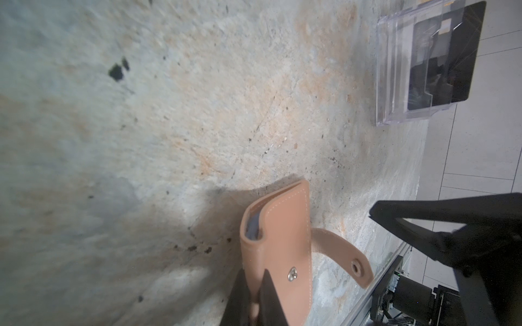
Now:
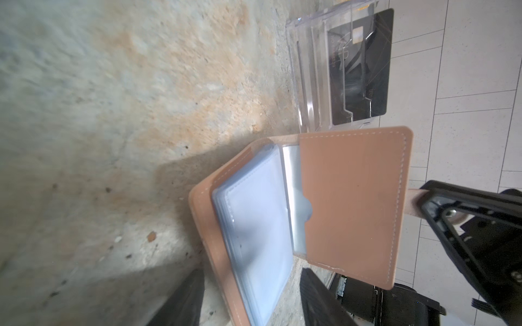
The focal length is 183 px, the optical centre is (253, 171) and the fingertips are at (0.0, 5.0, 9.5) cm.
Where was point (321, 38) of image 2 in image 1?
[406, 31]
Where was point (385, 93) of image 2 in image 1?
[469, 80]
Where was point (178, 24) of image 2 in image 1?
[323, 18]
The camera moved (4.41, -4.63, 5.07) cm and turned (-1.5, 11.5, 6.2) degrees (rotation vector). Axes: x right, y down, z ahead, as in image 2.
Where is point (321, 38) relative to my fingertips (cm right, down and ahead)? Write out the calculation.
In image 1: (406, 31)
Lens distortion: small
Without the rotation = (406, 31) rotated by (1.5, -11.5, -6.2) degrees = (341, 29)
Disparity in x = 341 - 321 = 20 px
Pixels from centre = 341 - 253 = 88 px
Depth = (focal length * move right - pixels from centre * move ahead) / disparity = (183 * 4.41 - 88 * 5.07) / 20 = (807.03 - 446.16) / 20 = 360.87 / 20 = 18.0 cm
Right of the camera ≈ 6.8 cm
Down from the camera ≈ -12.4 cm
Offset = (right, down, depth) - fingertips = (6.8, -12.4, 18.0) - (0.0, 5.0, 9.5) = (6.8, -17.4, 8.5) cm
Between the fingers? no
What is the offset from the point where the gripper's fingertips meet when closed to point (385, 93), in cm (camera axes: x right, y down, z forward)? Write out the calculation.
In image 1: (469, 80)
Lens distortion: small
Without the rotation = (469, 80) rotated by (1.5, -11.5, -6.2) degrees = (390, 73)
Disparity in y = 73 - 93 = -20 px
Pixels from centre = 73 - 171 = -98 px
Depth = (focal length * move down - pixels from centre * move ahead) / disparity = (183 * (-4.63) - (-98) * 5.07) / (-20) = (-847.29 - (-496.86)) / (-20) = -350.43 / (-20) = 17.5 cm
Right of the camera ≈ 12.7 cm
Down from the camera ≈ -7.0 cm
Offset = (right, down, depth) - fingertips = (12.7, -7.0, 17.5) - (0.0, 5.0, 9.5) = (12.7, -12.0, 8.0) cm
Between the fingers? no
